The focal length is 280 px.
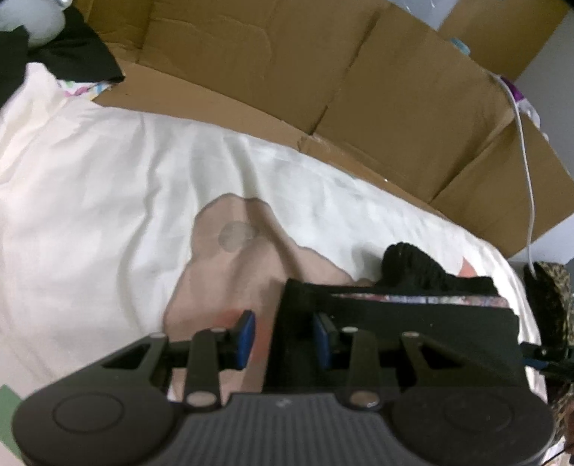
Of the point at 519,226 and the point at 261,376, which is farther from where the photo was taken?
the point at 519,226

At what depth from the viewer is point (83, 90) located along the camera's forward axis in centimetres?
21.9

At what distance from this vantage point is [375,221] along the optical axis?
0.283 m

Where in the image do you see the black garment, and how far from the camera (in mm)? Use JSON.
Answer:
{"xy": [417, 325], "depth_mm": 162}

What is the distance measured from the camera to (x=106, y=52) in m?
0.252

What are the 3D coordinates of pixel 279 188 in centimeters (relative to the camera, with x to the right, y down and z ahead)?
(-0.7, -4.0, 24.4)

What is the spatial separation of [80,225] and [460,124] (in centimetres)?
42.6

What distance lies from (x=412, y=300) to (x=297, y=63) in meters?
0.297

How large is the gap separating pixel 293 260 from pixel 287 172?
3.94 inches

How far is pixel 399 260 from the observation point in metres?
0.216

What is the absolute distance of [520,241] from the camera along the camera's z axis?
14.52 inches

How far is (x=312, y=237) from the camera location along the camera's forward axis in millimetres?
228

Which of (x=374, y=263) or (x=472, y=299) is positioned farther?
(x=374, y=263)

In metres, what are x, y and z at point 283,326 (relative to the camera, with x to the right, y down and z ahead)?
(-0.002, 0.056, 0.156)

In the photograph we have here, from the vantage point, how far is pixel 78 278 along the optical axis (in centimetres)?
13.0

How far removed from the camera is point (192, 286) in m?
0.162

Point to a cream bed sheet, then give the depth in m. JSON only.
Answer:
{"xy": [99, 198], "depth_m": 0.165}

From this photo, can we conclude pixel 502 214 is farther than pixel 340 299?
Yes

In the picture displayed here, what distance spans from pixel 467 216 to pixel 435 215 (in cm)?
9.8
